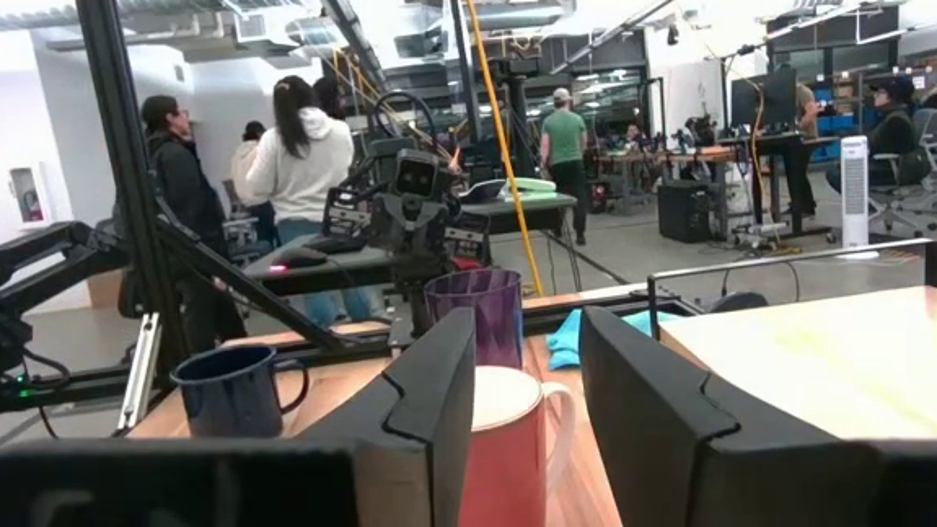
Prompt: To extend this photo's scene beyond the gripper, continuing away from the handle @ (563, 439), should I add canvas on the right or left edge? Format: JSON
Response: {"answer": "left"}

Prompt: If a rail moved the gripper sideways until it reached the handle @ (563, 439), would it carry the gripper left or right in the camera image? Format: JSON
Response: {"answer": "right"}

